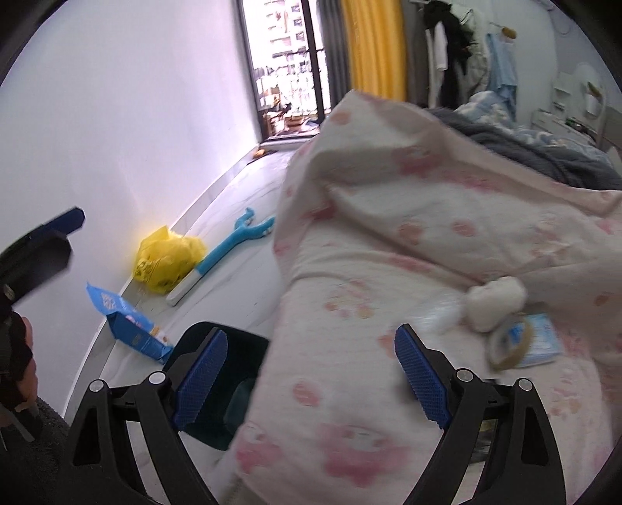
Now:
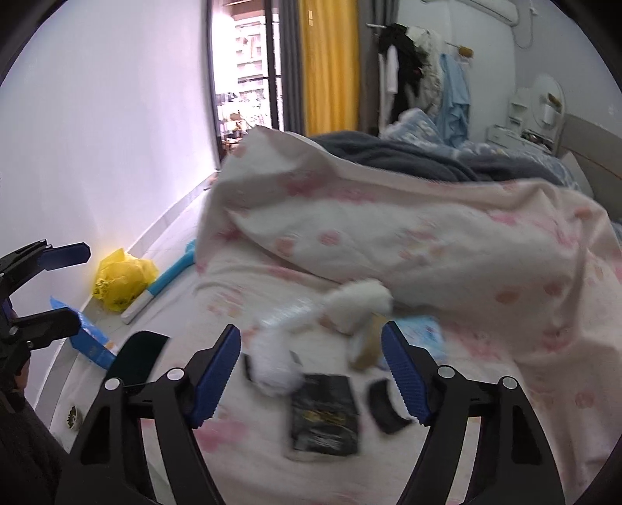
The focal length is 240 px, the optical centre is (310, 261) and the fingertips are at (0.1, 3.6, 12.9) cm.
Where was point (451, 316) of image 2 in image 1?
[558, 315]
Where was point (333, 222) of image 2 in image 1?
[465, 209]
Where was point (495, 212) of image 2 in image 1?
[596, 218]
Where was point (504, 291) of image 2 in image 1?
[601, 295]
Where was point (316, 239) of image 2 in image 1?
[448, 227]
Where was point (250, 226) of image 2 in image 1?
[362, 206]
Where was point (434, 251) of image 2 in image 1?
[558, 252]
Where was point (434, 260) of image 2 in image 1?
[559, 261]
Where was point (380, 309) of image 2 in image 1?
[518, 308]
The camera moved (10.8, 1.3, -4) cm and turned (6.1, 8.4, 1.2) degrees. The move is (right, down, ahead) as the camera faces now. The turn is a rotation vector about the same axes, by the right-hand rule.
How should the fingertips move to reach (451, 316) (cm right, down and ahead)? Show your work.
In image 1: (558, 315)
Lens distortion: too large to triangulate
Depth ≈ 23.1 cm
Right of the camera ≈ 15.9 cm
Down from the camera ≈ 6.2 cm
Offset = (right, down, depth) − fingertips = (15.9, 6.2, 23.1) − (0.1, 3.6, 12.9) = (15.8, 2.6, 10.2) cm
Is that point where the fingertips would close? no
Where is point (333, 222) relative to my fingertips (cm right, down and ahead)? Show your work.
In image 1: (465, 209)
Lens distortion: too large to triangulate
Depth ≈ 28.8 cm
Right of the camera ≈ 2.9 cm
Down from the camera ≈ -4.9 cm
Offset = (right, down, depth) − fingertips = (2.9, -4.9, 28.8) − (0.1, 3.6, 12.9) = (2.8, -8.5, 15.9) cm
Is that point where the fingertips would close? no
